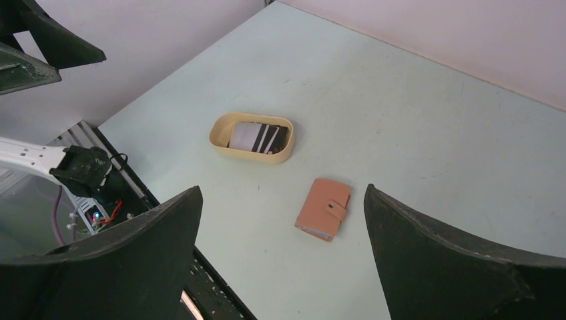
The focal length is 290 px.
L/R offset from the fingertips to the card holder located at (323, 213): Right 7.2 cm.
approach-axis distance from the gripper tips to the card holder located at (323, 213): 17.5 cm.
